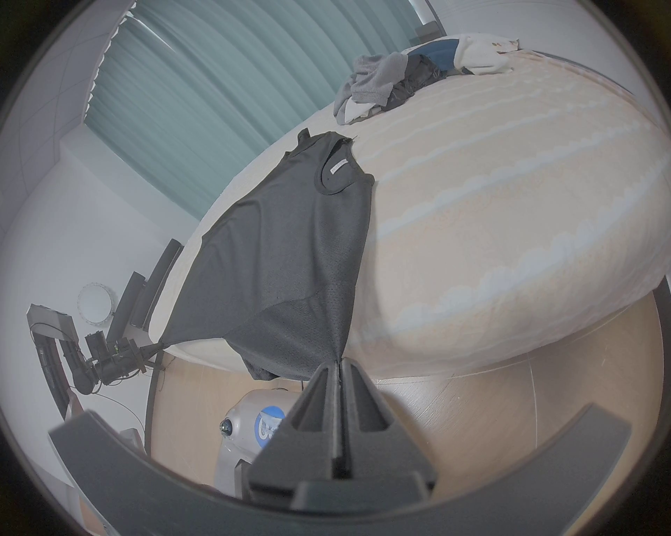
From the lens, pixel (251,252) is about 272 mm away.
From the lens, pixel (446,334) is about 104 mm away.
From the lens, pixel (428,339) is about 111 mm away.
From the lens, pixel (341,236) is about 158 mm away.
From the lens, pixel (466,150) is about 137 mm away.
